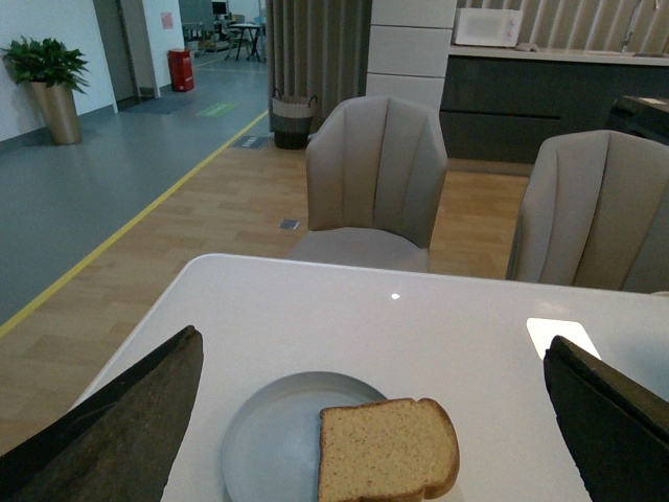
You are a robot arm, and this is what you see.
to reach the plate at column 274, row 440 do the jaws go right? True or false?
Answer: False
To center the gripper's aim on the plate at column 274, row 440, which vertical direction in the camera picture?
Answer: Down
Along the gripper's pointing direction, would the plate at column 274, row 440 lie beyond a 340 millimetres advance? True or false?
Answer: False
